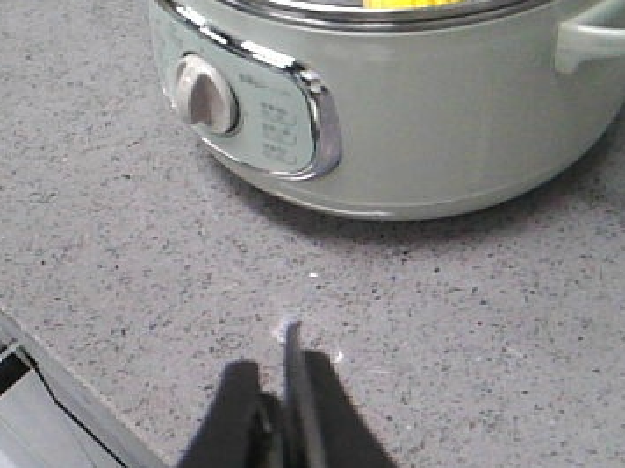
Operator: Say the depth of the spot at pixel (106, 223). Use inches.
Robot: About 17.9in
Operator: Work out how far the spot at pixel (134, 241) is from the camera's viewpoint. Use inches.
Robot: About 17.6in
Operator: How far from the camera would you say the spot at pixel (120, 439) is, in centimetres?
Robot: About 39.3cm
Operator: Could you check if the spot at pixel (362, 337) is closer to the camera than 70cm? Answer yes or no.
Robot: Yes
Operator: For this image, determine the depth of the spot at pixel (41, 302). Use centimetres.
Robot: About 42.6cm
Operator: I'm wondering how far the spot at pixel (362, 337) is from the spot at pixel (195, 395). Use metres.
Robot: About 0.080m
